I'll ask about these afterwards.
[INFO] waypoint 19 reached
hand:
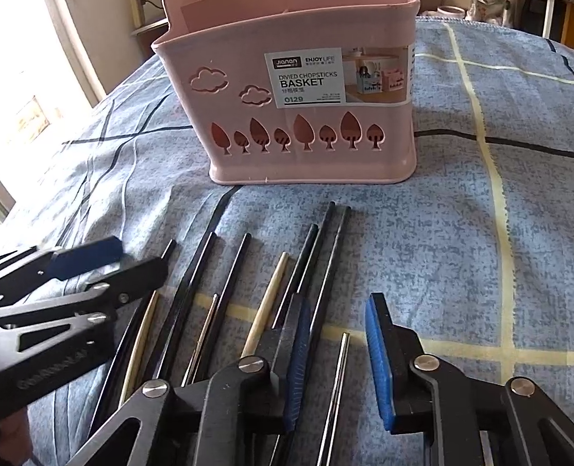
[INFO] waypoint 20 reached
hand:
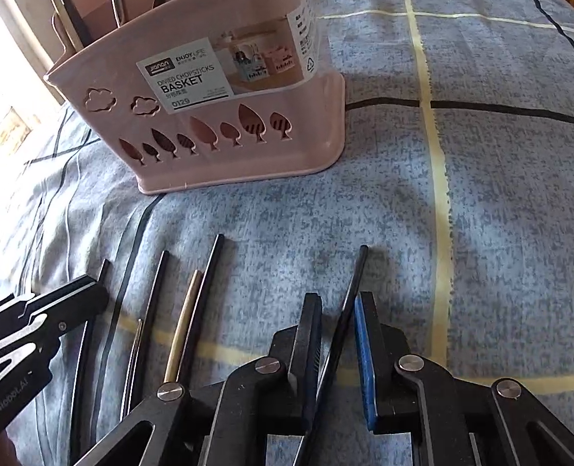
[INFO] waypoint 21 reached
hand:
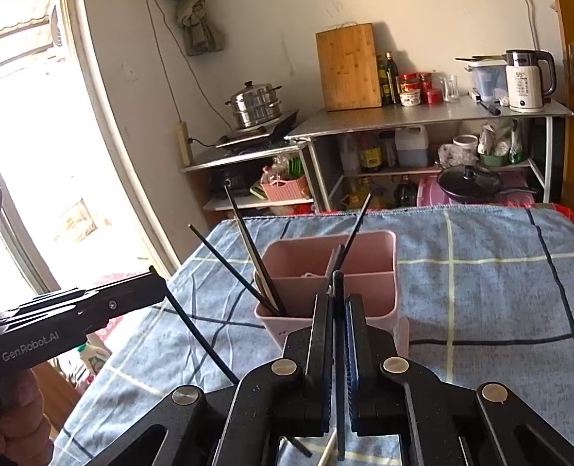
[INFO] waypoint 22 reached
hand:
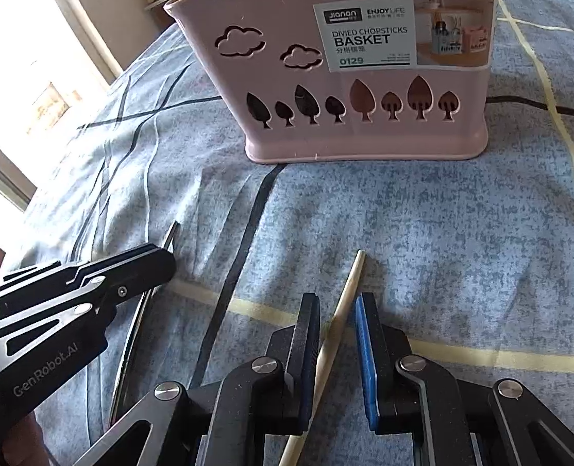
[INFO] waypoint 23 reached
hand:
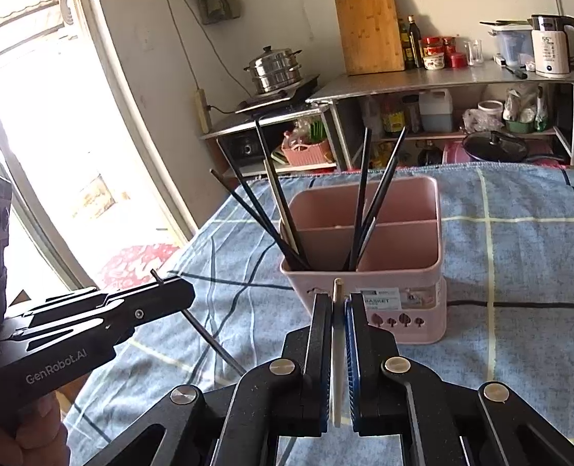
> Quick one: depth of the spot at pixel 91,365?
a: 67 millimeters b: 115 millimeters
b
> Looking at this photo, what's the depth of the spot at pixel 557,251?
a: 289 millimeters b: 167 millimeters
a
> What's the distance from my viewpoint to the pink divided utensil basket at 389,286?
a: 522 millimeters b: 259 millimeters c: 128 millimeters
b
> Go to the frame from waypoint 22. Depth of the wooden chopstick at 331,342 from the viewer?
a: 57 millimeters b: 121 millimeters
b
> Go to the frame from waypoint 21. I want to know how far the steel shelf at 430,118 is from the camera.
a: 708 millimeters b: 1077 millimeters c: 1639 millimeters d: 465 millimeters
b
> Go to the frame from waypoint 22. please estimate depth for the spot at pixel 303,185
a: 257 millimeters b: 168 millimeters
b
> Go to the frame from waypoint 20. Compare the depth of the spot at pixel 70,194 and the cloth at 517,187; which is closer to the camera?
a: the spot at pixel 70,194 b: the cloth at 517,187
b
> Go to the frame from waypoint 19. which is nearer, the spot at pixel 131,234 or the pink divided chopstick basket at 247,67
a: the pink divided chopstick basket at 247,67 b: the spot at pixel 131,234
a
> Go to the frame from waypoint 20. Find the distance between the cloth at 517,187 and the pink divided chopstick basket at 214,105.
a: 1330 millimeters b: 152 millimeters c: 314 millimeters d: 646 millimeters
b
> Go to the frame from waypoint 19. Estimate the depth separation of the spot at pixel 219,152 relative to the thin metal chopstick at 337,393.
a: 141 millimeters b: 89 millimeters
b
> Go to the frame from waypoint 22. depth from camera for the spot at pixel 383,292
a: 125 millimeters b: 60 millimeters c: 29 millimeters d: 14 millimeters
a
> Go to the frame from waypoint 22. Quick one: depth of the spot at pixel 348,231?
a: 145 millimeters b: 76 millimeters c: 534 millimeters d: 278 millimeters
a
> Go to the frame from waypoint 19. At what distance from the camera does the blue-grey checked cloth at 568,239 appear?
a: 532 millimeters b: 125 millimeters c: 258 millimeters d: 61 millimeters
b
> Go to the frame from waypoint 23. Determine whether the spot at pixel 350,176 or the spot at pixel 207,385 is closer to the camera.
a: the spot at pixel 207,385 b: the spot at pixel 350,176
a
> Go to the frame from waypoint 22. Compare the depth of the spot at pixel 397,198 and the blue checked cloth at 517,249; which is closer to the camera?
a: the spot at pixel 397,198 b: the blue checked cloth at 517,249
b
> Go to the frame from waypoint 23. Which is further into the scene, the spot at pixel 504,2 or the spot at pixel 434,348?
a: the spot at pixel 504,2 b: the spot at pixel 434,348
a
